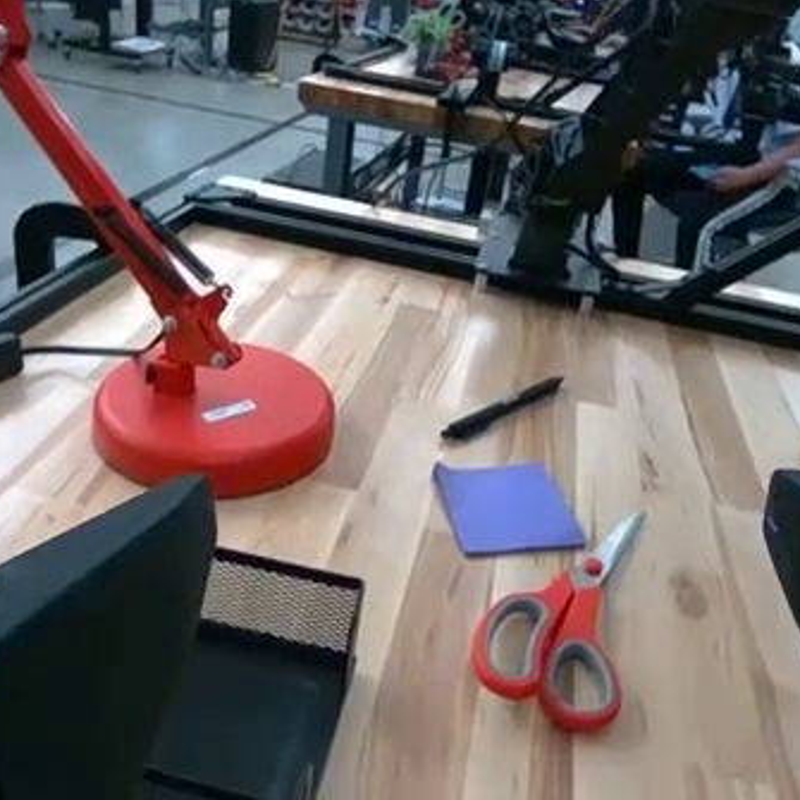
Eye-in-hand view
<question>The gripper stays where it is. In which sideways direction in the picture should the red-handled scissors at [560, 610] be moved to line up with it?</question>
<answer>left</answer>
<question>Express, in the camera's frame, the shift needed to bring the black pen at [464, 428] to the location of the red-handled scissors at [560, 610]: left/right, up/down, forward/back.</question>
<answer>right 0.044 m, down 0.084 m and back 0.143 m</answer>
